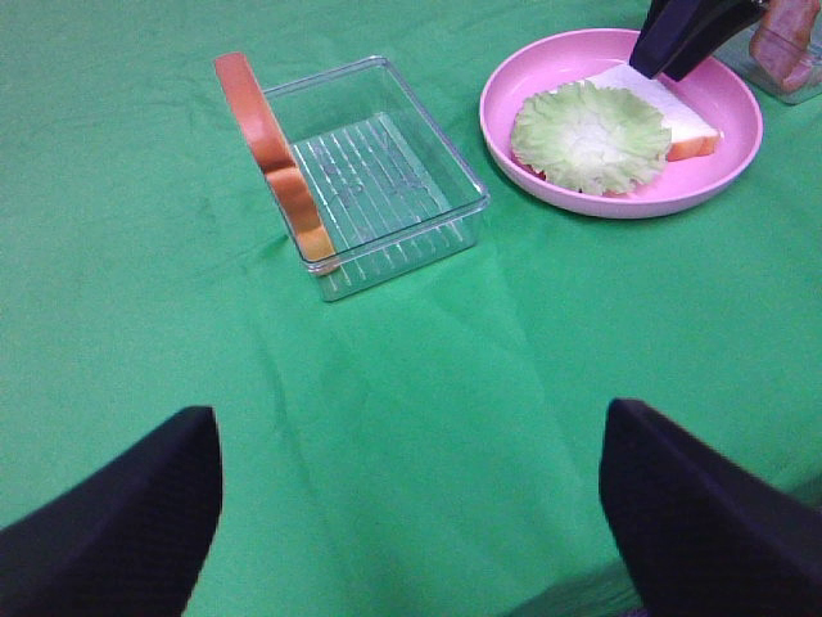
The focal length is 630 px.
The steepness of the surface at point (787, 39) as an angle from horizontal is 82 deg.
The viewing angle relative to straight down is 35 deg.
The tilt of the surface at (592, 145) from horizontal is 4 deg.
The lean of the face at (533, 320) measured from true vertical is 90 deg.
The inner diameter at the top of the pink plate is 20.2 centimeters.
